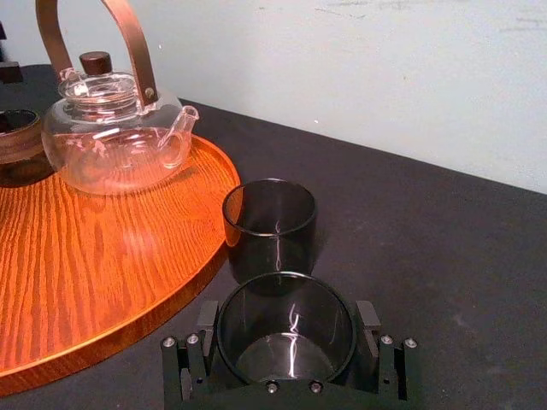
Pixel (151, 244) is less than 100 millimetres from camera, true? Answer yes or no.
No

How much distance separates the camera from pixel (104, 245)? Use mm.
It's roughly 283 millimetres from the lens.

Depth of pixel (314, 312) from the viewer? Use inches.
Somewhere near 7.5 inches.

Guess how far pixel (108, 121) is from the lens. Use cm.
30.3 centimetres.

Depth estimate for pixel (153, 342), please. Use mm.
The depth is 215 millimetres.

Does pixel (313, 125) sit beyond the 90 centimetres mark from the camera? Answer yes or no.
No

